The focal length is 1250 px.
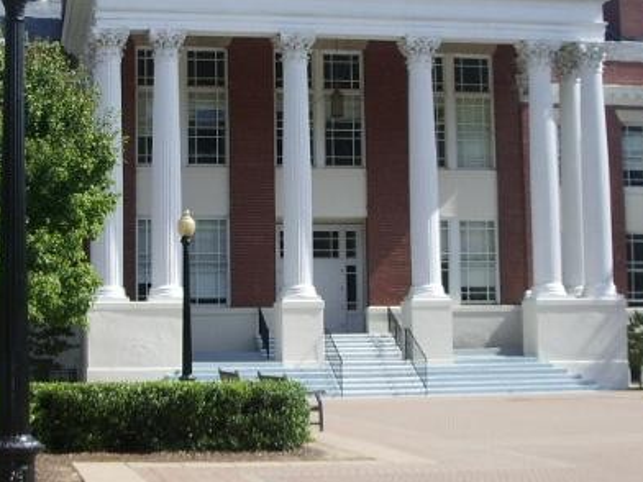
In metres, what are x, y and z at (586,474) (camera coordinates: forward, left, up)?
(15.55, -3.20, -2.83)

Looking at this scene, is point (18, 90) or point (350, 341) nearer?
point (18, 90)

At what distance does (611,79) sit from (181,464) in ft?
91.4

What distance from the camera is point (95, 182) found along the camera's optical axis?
26050mm

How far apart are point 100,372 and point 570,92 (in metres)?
15.4

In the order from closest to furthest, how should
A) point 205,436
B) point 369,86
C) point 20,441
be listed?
point 20,441
point 205,436
point 369,86

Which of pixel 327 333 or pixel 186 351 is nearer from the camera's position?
pixel 186 351

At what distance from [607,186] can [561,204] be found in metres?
2.04

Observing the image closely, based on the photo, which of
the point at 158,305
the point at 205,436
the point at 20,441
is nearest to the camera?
the point at 20,441

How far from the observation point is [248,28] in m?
32.8

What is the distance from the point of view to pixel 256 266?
115ft

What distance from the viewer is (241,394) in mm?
17782

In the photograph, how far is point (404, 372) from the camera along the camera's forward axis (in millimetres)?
32355

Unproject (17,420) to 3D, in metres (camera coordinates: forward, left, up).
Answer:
(9.71, 2.40, -1.42)

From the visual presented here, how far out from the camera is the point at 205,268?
35.0 metres

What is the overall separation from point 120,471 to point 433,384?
17536 millimetres

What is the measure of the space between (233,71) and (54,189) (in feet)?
38.3

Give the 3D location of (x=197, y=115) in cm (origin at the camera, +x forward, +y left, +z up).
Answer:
(3573, 357, 362)

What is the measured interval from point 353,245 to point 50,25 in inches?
531

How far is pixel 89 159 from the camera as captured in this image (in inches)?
1016

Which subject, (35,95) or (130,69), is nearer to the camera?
(35,95)

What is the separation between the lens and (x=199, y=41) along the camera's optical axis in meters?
35.7

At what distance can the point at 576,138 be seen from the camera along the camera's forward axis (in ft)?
115
